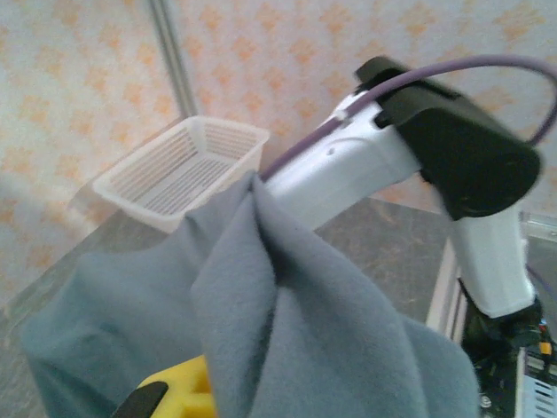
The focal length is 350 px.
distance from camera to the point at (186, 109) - 36.3 inches.
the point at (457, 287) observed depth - 22.9 inches.
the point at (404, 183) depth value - 30.2 inches.
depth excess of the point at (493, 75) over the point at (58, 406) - 11.6 inches.
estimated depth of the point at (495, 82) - 22.5 inches.
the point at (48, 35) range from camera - 23.8 inches.
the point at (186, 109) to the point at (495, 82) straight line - 27.5 inches.
